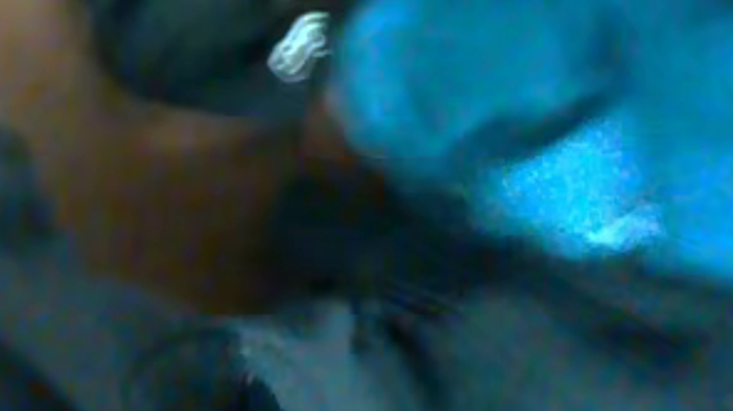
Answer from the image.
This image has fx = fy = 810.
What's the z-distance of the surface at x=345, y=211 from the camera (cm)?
30.8 centimeters
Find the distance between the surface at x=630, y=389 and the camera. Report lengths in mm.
232 millimeters
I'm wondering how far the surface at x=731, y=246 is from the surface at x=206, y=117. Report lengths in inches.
7.3 inches
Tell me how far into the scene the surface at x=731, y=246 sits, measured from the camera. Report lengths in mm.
285 millimeters
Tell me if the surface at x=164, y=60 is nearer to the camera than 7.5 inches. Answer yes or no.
no
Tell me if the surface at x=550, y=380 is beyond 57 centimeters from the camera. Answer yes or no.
no
